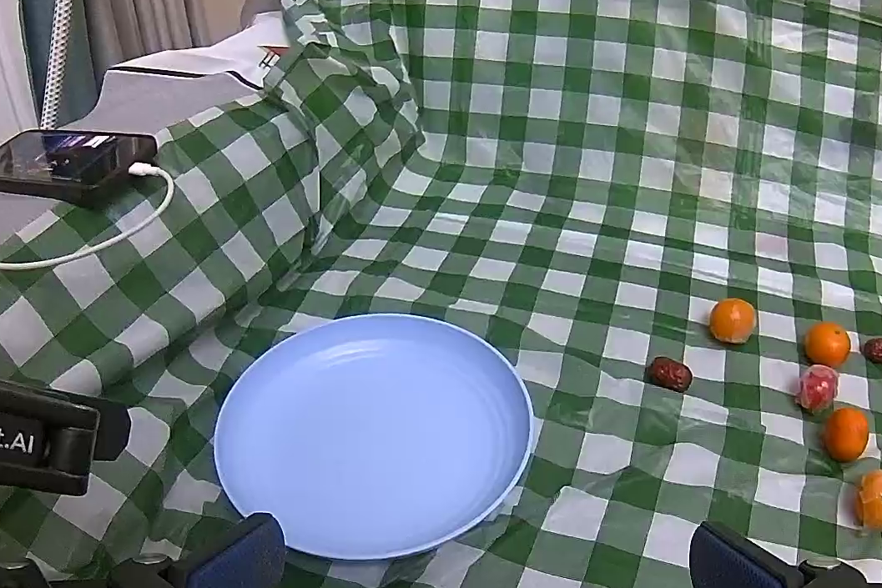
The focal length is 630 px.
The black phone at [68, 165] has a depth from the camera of 34.3 centimeters.
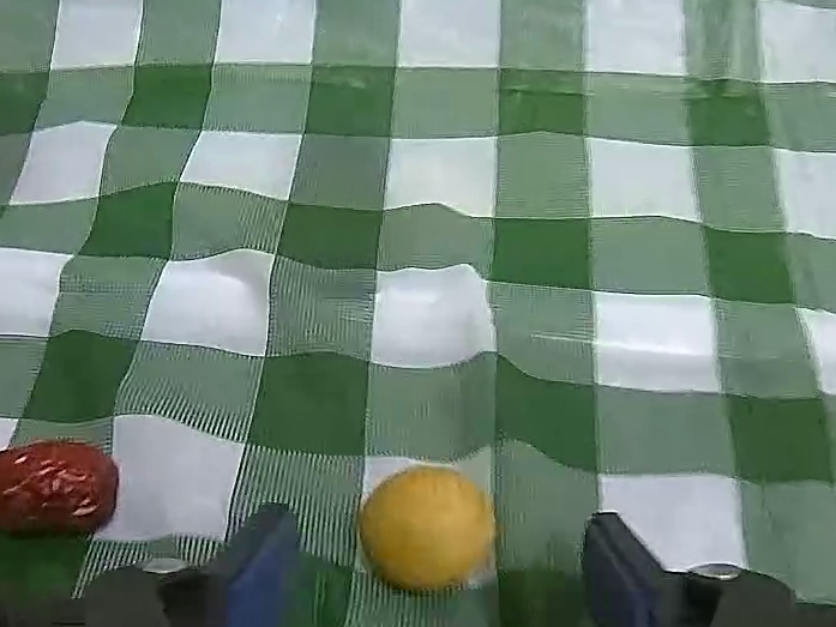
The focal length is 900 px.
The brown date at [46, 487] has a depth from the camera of 17.2 centimeters.
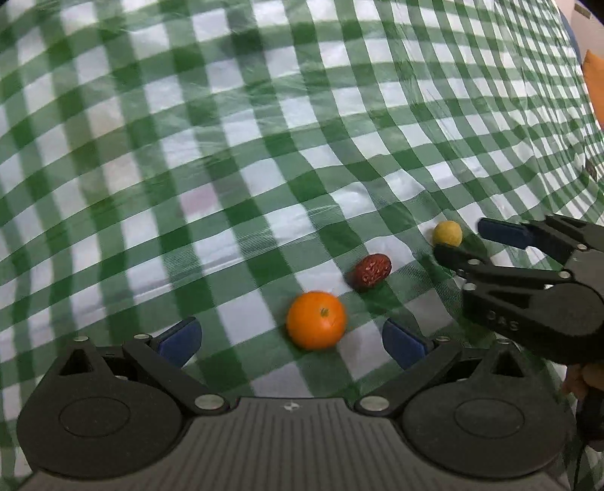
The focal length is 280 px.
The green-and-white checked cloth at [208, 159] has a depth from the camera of 24.6 centimeters.
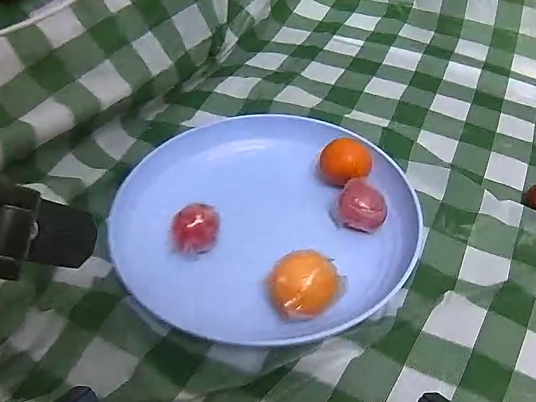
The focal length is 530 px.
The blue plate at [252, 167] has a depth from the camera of 38.0 centimeters.
